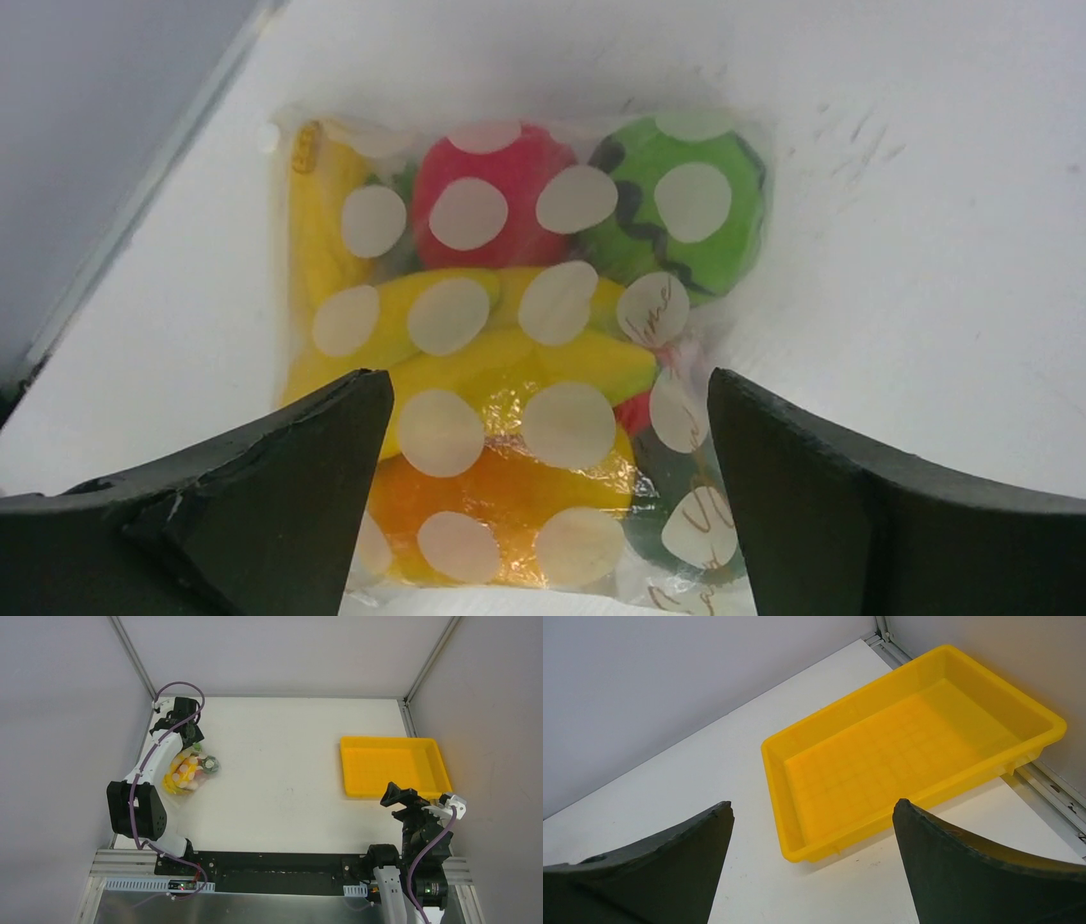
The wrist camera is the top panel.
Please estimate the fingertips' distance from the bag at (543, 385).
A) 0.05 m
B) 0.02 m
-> A) 0.05 m
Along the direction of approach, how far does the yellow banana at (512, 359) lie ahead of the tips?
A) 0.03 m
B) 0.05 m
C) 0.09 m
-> A) 0.03 m
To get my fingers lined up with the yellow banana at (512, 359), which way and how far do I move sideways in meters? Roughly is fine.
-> Left 0.01 m
